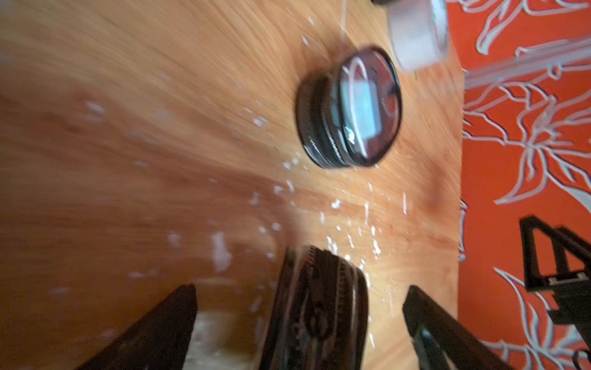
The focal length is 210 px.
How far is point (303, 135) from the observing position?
148 mm

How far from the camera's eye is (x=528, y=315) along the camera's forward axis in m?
0.485

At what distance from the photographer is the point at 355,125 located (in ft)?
0.455

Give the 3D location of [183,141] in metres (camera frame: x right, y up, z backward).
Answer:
(-0.055, 0.017, -0.100)

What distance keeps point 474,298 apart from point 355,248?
0.595 m

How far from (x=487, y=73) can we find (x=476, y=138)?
0.183 m

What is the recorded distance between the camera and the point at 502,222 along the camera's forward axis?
0.547m

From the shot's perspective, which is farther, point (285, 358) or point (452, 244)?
point (452, 244)

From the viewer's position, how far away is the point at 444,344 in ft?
0.223

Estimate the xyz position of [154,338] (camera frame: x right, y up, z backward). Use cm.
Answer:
(-4.4, -4.6, -6.4)

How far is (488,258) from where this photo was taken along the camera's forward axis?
1.809 feet

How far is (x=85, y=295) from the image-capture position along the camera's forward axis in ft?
0.250

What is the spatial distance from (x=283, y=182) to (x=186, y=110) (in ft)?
0.225

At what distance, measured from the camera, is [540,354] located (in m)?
0.461

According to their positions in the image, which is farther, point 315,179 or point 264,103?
point 315,179

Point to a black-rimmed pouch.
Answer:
(320, 307)

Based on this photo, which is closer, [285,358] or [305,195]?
[285,358]

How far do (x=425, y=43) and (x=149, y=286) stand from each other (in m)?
0.325
